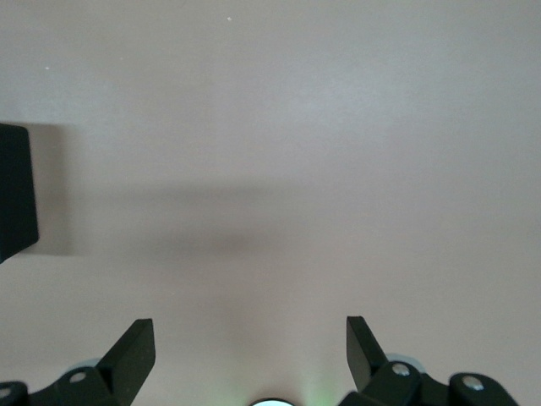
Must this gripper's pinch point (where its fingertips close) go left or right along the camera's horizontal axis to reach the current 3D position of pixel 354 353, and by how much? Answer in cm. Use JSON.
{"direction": "right", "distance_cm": 4.6}

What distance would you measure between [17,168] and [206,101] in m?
0.349

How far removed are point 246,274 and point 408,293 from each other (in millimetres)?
316

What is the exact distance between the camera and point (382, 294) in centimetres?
63.1

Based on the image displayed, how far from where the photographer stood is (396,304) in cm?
63.4

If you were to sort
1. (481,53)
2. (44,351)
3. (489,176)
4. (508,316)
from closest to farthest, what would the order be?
(481,53) < (489,176) < (508,316) < (44,351)

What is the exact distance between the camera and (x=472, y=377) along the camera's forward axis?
96mm

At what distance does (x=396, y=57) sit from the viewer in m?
0.543

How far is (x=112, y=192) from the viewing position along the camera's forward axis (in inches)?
24.23

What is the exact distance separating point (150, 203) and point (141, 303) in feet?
0.692

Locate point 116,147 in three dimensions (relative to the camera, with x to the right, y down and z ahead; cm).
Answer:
(-28.7, -10.4, 59.7)

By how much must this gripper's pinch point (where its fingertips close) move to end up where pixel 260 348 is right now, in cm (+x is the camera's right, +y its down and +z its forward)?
(-1.4, 23.7, 50.6)

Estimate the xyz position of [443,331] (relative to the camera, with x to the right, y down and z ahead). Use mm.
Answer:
(338, 252, 641)

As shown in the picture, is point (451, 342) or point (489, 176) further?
point (451, 342)

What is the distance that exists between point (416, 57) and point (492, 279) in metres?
0.431

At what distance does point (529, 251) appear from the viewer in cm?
59.9

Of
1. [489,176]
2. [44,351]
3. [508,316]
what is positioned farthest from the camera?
[44,351]

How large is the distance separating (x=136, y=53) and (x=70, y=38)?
4.63 inches

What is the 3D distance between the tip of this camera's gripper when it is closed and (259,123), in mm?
460

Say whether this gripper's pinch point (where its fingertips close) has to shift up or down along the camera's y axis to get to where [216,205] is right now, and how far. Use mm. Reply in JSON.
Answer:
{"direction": "up", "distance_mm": 57}

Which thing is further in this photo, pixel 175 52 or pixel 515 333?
pixel 515 333

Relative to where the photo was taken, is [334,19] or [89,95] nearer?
[334,19]

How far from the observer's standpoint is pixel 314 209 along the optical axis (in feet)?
1.982

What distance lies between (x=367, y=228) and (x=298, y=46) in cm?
34.2

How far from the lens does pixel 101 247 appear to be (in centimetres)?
64.1

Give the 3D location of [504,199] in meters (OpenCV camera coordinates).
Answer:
(0.416, -0.009, 0.582)

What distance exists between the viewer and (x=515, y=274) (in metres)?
0.610
